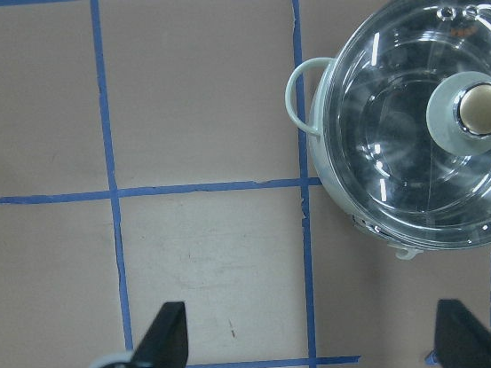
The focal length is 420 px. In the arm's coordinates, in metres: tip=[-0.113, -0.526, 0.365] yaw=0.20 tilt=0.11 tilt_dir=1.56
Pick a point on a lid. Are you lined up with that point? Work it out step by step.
Lid: at (439, 126)
Where the gripper would land: (289, 214)
Gap right in the image ≈ 0.120 m
Gap up in the image ≈ 0.090 m
Image right, in the arm's axes = (cos(yaw), sin(yaw)) = (cos(0.20), sin(0.20)) = (0.980, 0.199)
Image up, in the arm's axes = (-sin(yaw), cos(yaw)) = (-0.199, 0.980)
Move = gap right × image right + gap up × image up = 0.120 × (0.980, 0.199) + 0.090 × (-0.199, 0.980) = (0.100, 0.112) m
New position = tip + move = (-0.113, -0.526) + (0.100, 0.112) = (-0.013, -0.414) m
Distance to move = √(0.100² + 0.112²) = 0.150 m
Lined up (within 0.02 m)? 0.150 ≥ 0.02, so no
